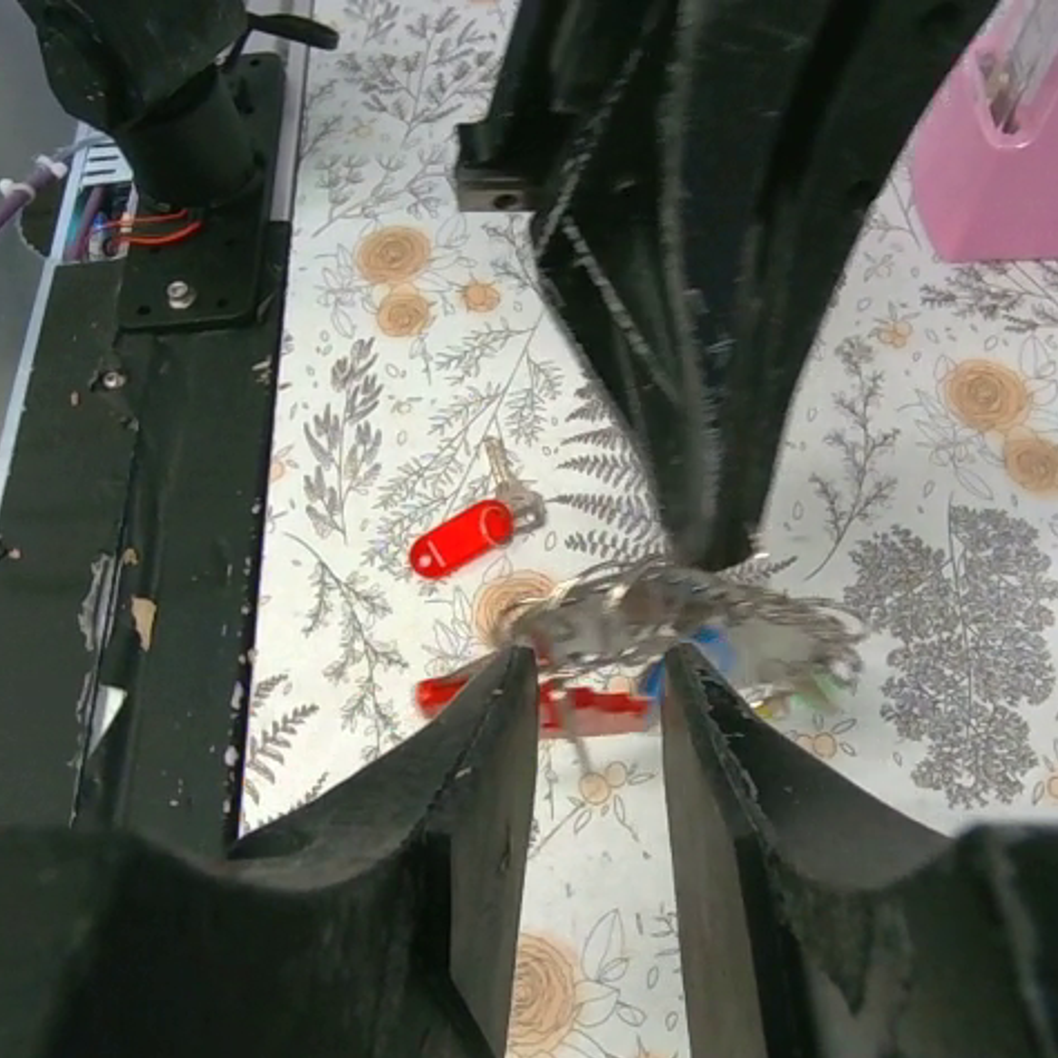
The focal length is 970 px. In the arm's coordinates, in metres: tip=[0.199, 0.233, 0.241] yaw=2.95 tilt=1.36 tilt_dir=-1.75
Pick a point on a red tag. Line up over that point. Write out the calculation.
Red tag: at (478, 530)
Going straight down, the gripper lands at: (630, 891)
Gap right in the image ≈ -0.064 m
Gap up in the image ≈ 0.148 m
Image right, in the arm's axes = (cos(yaw), sin(yaw)) = (cos(2.95), sin(2.95)) = (-0.982, 0.190)
Image up, in the arm's axes = (-sin(yaw), cos(yaw)) = (-0.190, -0.982)
Move = gap right × image right + gap up × image up = -0.064 × (-0.982, 0.190) + 0.148 × (-0.190, -0.982) = (0.035, -0.157) m
Goal = tip + move = (0.199, 0.233) + (0.035, -0.157) = (0.234, 0.076) m
Length of the move = √(0.035² + (-0.157)²) = 0.161 m
Lined up already (within 0.02 m)? 0.161 ≥ 0.02, so no
